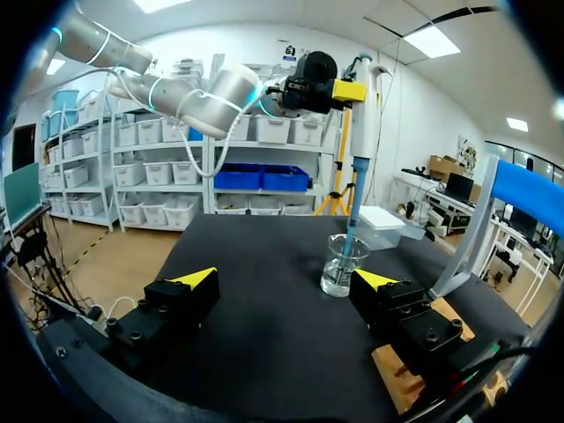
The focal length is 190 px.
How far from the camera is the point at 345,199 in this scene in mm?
2326

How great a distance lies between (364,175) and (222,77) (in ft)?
1.10

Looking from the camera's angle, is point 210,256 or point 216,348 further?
point 210,256

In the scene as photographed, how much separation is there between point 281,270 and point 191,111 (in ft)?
1.22

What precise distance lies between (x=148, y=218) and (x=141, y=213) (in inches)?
4.15

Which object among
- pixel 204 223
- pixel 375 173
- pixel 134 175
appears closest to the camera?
pixel 204 223

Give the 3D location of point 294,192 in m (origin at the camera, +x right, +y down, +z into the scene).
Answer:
(0.080, -0.128, 1.692)

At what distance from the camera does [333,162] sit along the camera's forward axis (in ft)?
5.56

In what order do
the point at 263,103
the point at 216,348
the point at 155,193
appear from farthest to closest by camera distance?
the point at 155,193 → the point at 263,103 → the point at 216,348

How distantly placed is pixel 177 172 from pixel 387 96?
2.81 metres

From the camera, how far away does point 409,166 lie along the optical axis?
8.062 ft

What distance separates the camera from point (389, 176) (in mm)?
2454

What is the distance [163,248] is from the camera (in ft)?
4.83

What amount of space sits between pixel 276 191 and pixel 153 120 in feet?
4.56

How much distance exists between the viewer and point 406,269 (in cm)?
31.9

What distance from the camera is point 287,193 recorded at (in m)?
1.69

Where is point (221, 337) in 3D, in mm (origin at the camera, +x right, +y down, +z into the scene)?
(-78, 158, 175)

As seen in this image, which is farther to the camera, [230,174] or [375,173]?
[375,173]

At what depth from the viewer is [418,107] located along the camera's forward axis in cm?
214.3

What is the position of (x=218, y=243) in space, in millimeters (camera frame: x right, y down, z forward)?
(-145, 80, 380)

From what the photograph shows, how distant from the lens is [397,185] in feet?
7.96

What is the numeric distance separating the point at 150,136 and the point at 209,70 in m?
1.03

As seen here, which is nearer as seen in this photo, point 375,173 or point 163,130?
point 163,130
